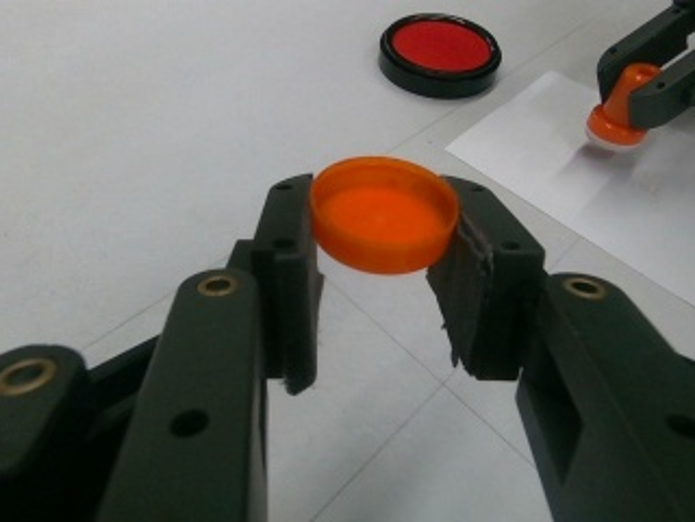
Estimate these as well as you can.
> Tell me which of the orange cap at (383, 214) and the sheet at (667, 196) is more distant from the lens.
sheet
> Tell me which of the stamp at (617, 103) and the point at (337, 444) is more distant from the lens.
stamp at (617, 103)
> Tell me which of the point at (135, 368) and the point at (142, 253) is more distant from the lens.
point at (142, 253)
